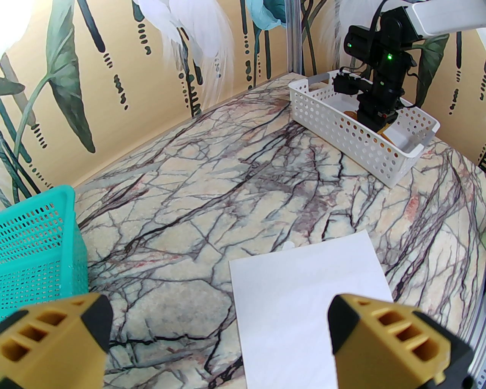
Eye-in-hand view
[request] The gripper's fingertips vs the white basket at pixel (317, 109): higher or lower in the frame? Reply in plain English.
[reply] In the frame, the gripper's fingertips appear lower than the white basket at pixel (317, 109).
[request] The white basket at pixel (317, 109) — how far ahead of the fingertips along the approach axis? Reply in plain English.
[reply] Close to 0.384m.
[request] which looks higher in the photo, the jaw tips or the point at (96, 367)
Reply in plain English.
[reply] In the photo, the jaw tips appear higher than the point at (96, 367).
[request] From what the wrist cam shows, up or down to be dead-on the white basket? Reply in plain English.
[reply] Looks like up.
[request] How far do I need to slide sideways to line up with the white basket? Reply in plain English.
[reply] About 0.204m to the right, I think.
